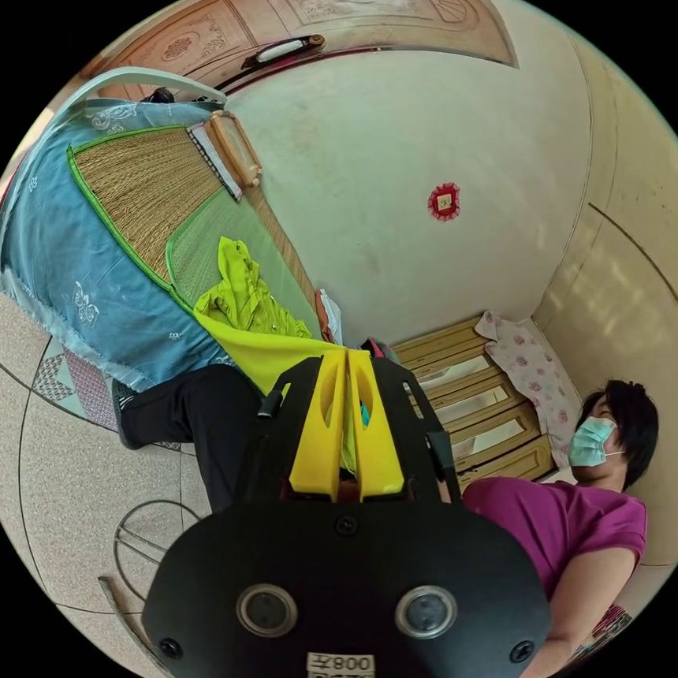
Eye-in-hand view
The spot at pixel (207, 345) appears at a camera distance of 19 in.
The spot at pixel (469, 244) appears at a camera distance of 64 in.
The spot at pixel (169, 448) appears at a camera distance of 29 in.
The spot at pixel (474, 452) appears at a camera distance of 65 in.
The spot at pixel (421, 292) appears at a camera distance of 79 in.
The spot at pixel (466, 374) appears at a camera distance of 83 in.
